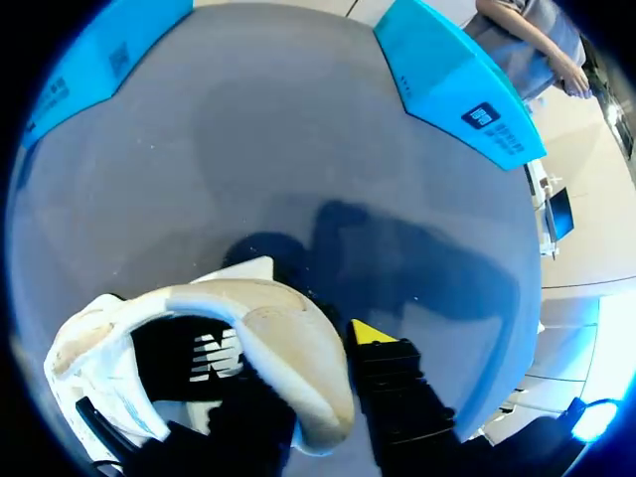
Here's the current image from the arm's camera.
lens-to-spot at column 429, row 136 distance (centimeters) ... 25.1
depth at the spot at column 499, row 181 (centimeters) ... 33.7
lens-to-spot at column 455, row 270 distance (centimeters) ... 23.3
